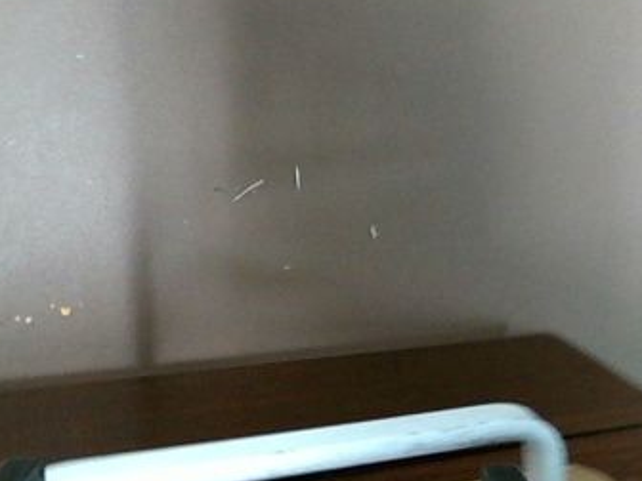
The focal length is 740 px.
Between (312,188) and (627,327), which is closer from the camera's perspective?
(312,188)

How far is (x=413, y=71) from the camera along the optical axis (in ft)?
1.17

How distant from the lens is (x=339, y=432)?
23.7cm

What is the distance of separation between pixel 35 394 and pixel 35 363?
0.01 meters

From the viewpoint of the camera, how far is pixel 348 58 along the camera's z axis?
34.8 centimetres

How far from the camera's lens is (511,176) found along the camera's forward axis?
381 millimetres

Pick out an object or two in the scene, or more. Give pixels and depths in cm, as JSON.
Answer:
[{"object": "white handle", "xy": [306, 451], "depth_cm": 22.9}]

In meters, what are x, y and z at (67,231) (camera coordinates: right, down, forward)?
(-0.115, -0.004, 0.335)

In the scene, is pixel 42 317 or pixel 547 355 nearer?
pixel 42 317

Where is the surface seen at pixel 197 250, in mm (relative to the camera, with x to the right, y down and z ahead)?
(-58, 5, 351)

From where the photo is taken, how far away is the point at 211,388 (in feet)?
1.11

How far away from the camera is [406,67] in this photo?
35.5 centimetres

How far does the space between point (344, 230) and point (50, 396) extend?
156mm

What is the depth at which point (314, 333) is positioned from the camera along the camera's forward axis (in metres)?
0.37

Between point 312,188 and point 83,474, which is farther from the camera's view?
point 312,188

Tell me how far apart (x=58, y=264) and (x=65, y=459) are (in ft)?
0.32

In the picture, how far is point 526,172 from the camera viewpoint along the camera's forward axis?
38.2 centimetres

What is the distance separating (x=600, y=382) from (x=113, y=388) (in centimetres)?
22.0
